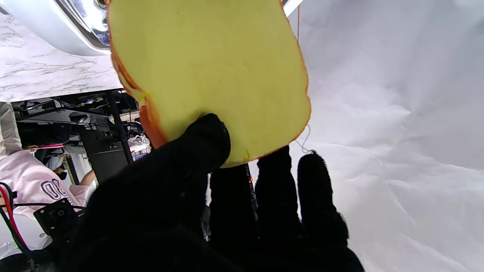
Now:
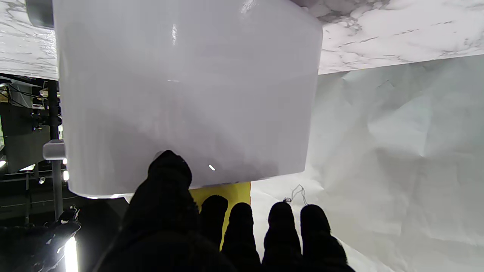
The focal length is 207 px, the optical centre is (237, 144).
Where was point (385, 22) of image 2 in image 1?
out of view
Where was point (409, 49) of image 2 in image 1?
out of view
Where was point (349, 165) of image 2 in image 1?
[440, 66]
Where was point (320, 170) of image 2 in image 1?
[398, 90]
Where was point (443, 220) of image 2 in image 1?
out of view
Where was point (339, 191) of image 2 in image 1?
[435, 106]
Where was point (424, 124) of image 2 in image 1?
out of view
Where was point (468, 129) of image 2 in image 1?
out of view
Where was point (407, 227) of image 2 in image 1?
out of view
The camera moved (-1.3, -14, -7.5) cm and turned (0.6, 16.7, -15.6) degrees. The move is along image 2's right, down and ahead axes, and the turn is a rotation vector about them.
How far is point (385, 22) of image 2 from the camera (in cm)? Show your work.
Same point in image 1: out of view, so can't triangulate
Estimated depth: about 22.2 cm
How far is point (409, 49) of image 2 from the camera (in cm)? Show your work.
Same point in image 1: out of view, so can't triangulate
Estimated depth: about 28.9 cm
